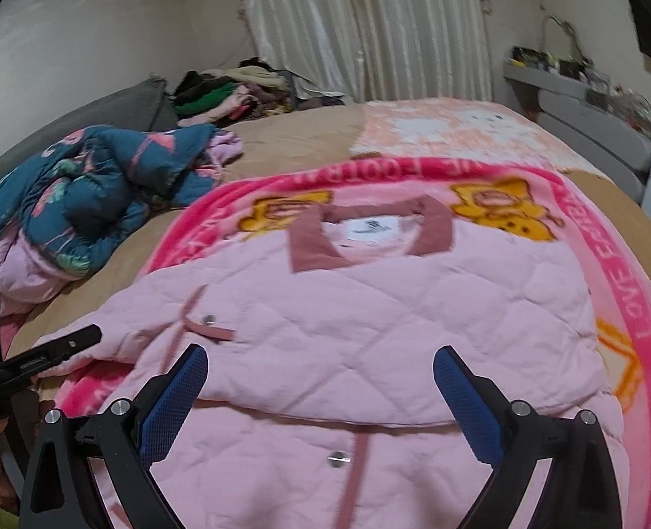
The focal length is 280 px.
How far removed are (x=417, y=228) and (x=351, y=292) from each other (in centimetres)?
16.3

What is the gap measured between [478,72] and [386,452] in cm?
284.7

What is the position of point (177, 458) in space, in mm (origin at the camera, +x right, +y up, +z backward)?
(-137, -180, -187)

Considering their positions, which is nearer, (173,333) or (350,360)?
(350,360)

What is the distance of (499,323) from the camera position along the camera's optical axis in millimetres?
212

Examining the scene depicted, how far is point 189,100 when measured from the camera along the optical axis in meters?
1.648

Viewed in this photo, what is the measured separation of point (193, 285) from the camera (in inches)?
14.70

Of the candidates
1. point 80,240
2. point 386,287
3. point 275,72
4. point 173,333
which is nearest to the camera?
point 386,287

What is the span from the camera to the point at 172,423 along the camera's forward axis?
0.072 metres

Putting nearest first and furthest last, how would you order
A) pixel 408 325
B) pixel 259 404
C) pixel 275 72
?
pixel 259 404, pixel 408 325, pixel 275 72

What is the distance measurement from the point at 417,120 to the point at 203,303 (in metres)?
1.037

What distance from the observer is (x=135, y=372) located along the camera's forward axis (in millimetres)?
266

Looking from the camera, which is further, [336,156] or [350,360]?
[336,156]

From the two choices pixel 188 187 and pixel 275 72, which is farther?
pixel 275 72

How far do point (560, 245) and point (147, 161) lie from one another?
924 mm

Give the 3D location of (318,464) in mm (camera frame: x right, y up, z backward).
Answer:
(-5, -157, -179)

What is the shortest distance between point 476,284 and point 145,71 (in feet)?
8.562

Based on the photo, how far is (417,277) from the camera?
0.272 metres

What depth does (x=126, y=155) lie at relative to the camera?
607mm

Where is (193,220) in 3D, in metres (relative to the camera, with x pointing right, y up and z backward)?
(-0.302, 0.103, -0.584)

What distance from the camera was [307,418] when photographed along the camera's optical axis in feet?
0.663

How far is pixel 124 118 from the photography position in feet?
4.138

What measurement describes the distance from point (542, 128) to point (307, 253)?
1.161 meters
